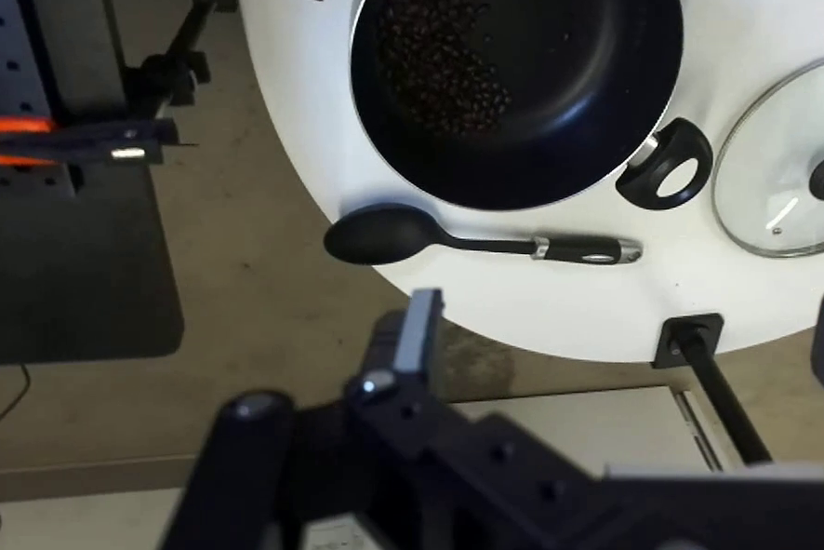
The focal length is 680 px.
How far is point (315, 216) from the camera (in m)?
1.642
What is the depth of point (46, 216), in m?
0.457
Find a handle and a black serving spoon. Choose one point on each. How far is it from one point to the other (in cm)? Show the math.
Handle: at (681, 140), depth ≈ 61.2 cm
Black serving spoon: at (383, 233), depth ≈ 67.7 cm
Gap across the image ≈ 29.0 cm
Depth gap = 67.7 − 61.2 = 6.5 cm
Distance = √(gap across the image² + depth gap²) = √(29.0² + 6.5²) = 29.7 cm
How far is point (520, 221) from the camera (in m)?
0.738
